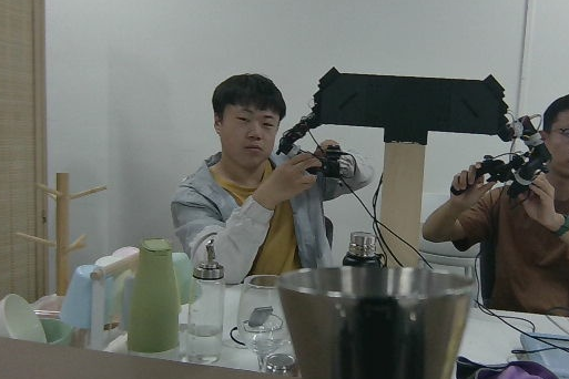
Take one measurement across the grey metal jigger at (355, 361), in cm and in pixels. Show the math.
True span ≈ 4.3 cm
Edge pixels: (298, 361), (454, 361)
Apparent span = 454 − 298 = 156 px
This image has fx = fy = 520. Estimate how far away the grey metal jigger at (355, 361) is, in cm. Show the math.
Distance from the camera = focal length × true span ÷ apparent span = 520 × 4.3 ÷ 156 = 14.3 cm
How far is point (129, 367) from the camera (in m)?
0.630
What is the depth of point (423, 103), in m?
1.160
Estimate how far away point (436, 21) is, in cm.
240.1
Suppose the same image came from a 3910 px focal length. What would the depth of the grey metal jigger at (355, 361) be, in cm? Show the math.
Distance from the camera = focal length × true span ÷ apparent span = 3910 × 4.3 ÷ 156 = 107.8 cm
